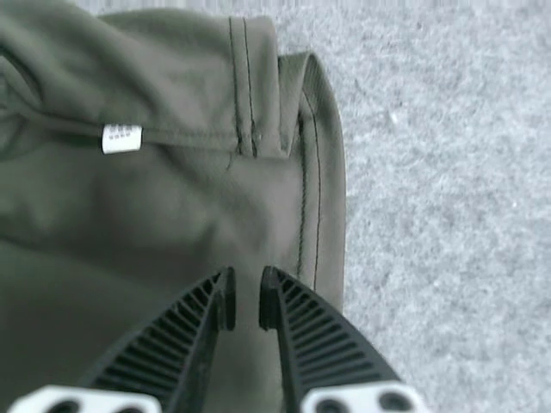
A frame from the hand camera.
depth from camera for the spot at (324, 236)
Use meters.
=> 0.164 m.
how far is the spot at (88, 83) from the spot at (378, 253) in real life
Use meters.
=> 0.140 m.
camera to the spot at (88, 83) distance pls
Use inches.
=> 6.4 in.
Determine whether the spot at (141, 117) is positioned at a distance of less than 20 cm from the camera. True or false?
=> True.
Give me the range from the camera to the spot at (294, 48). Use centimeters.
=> 19.0 cm.
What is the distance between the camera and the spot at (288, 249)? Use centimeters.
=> 15.9 cm.
